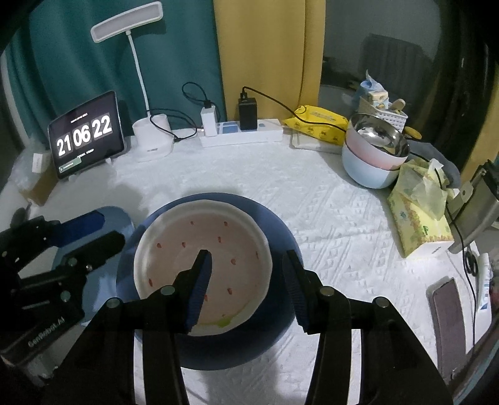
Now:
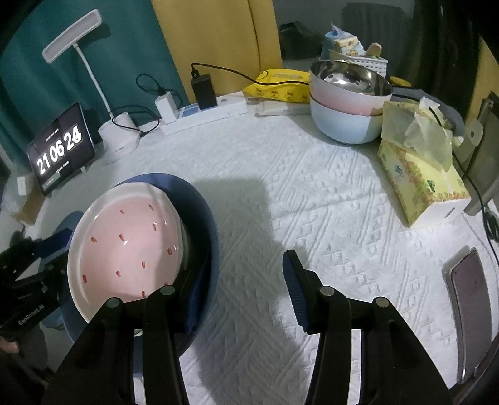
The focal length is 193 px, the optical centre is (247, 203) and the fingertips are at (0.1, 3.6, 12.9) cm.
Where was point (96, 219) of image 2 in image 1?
[166, 227]
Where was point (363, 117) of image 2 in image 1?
[384, 171]
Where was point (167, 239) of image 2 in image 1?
[234, 251]
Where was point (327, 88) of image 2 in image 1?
[360, 141]
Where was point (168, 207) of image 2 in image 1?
[249, 227]
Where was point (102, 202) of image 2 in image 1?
[175, 213]
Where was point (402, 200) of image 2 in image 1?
[402, 238]
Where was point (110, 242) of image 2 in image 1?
[174, 249]
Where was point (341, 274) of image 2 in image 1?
[357, 287]
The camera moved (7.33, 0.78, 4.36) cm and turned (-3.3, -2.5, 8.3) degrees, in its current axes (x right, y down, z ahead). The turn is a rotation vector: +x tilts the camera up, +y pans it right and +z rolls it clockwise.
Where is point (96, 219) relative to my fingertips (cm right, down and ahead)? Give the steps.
Same point in image 1: (166, 227)
Lens distortion: too large to triangulate
Estimated depth ≈ 13.8 cm
Right of the camera ≈ -14.0 cm
Down from the camera ≈ 1.4 cm
Offset = (right, down, depth) − fingertips = (-14.0, 1.4, 13.8) − (0.1, 3.6, 12.9) = (-14.1, -2.2, 0.9) cm
If I closed now, would that point be between the fingertips? no
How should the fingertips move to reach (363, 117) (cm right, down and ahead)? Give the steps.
Same point in image 1: (384, 171)
Lens distortion: too large to triangulate
Estimated depth ≈ 18.1 cm
Right of the camera ≈ 13.8 cm
Down from the camera ≈ -10.2 cm
Offset = (right, down, depth) − fingertips = (13.8, -10.2, 18.1) − (0.1, 3.6, 12.9) = (13.7, -13.8, 5.2) cm
If I closed now, would that point be between the fingertips? no
